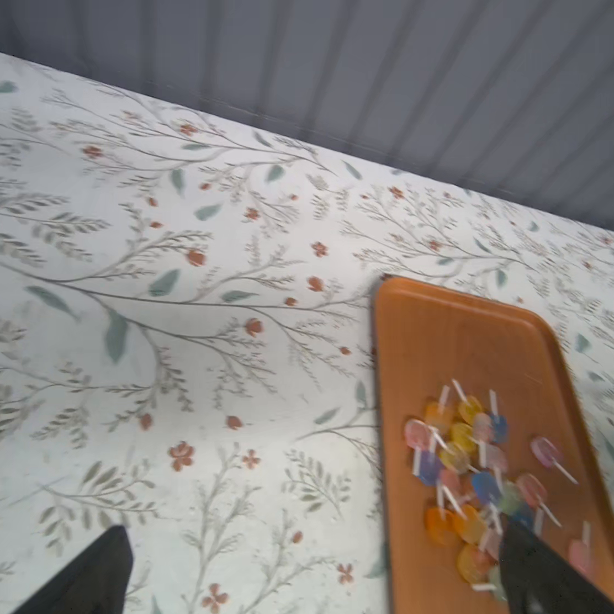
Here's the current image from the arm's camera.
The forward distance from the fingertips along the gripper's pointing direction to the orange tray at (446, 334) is 10 inches.
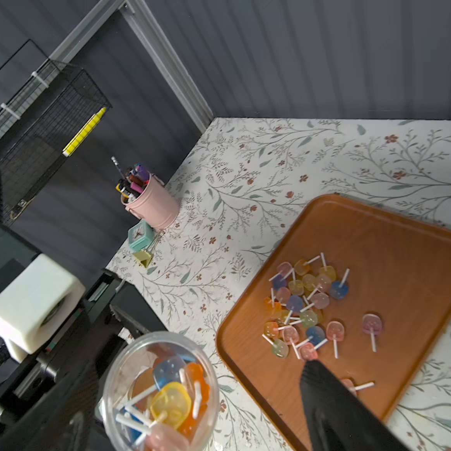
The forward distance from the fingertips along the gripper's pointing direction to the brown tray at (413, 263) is 8 inches.
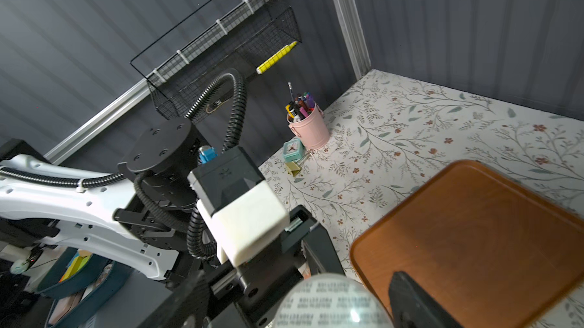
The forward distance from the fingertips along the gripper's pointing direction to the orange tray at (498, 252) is 7 inches.
